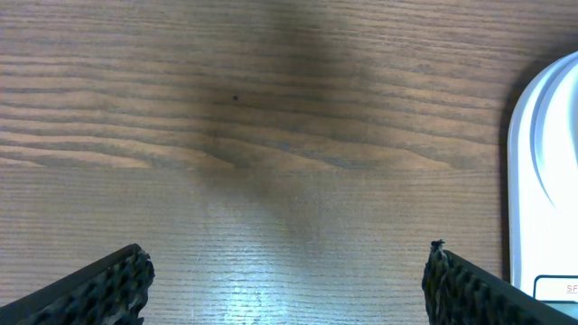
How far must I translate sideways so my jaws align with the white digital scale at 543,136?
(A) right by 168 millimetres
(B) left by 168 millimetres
A
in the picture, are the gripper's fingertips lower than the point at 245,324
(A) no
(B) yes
A
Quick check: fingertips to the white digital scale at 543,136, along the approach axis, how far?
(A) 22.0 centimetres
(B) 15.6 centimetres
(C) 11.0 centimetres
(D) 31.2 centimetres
C
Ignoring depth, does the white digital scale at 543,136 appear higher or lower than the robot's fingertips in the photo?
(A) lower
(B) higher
B
